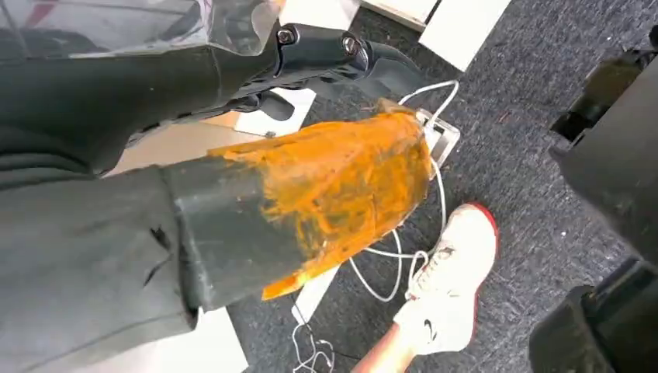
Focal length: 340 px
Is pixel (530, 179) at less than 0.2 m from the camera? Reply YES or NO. NO
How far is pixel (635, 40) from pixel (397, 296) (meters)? 0.490 m
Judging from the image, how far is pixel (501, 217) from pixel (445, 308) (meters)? 0.154 m
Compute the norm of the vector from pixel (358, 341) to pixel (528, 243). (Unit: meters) 0.386 m
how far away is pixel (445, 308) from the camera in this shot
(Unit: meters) 0.461 m
